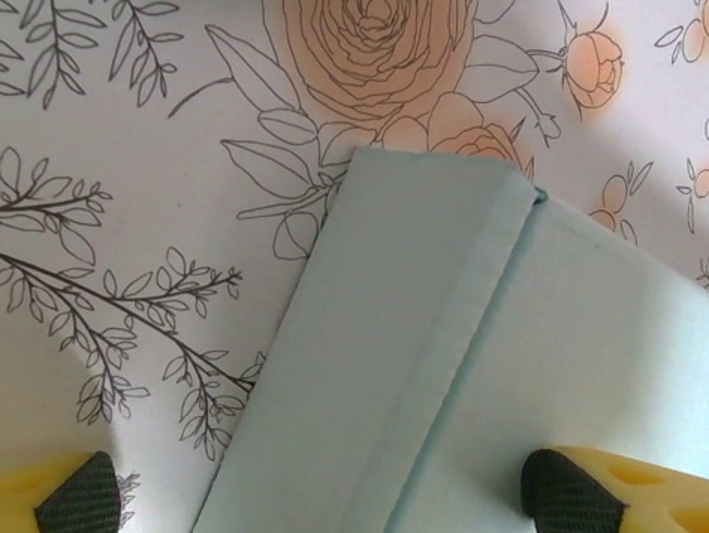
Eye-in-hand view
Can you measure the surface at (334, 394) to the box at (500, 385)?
About 23mm
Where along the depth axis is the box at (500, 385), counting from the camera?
About 81mm
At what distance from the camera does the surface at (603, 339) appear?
About 89mm
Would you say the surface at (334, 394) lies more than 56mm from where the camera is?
Yes
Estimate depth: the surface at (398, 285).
About 84mm
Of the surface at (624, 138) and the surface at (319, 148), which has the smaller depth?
The surface at (319, 148)
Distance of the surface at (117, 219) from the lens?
About 88mm
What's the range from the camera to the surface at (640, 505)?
About 72mm
